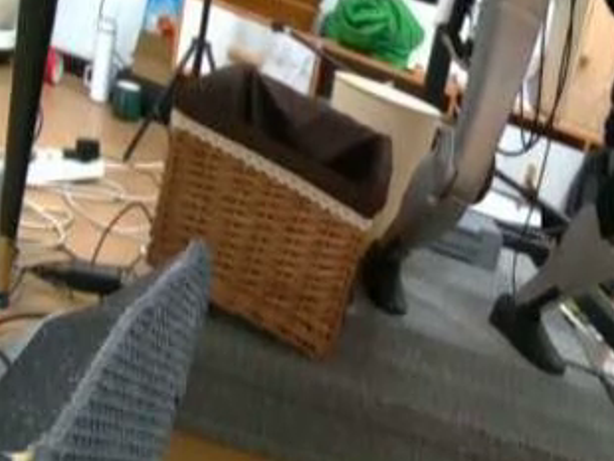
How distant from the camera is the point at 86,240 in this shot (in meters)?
1.439

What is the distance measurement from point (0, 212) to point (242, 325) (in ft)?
1.332

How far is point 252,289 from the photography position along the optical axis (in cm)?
97.9

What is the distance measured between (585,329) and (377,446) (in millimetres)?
794

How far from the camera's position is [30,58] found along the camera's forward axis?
100.9cm

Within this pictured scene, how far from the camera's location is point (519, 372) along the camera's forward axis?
3.663ft

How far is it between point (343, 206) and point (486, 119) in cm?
26.4

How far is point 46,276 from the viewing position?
48.36 inches

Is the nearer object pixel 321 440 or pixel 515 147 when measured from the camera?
pixel 321 440

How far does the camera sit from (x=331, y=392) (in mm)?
931

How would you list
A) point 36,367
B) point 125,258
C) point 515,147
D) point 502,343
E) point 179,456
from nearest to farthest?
point 36,367 < point 179,456 < point 502,343 < point 125,258 < point 515,147

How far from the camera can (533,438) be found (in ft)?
3.069

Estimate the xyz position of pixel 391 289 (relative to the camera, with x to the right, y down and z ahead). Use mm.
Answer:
(168, 85, 1222)

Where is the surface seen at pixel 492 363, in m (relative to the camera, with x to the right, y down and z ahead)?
(0.342, 0.182, 1.128)

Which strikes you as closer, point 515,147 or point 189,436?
point 189,436

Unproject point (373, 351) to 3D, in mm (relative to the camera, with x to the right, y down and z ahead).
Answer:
(115, 150, 1054)

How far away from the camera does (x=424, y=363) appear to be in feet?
3.483

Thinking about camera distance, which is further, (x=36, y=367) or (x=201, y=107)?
(x=201, y=107)

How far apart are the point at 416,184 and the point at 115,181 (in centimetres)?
95.8

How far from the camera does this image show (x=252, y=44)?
2.290m

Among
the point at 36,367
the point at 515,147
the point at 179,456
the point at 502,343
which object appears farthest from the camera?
the point at 515,147

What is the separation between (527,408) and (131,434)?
3.345 feet

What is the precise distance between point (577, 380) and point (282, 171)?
0.657 m
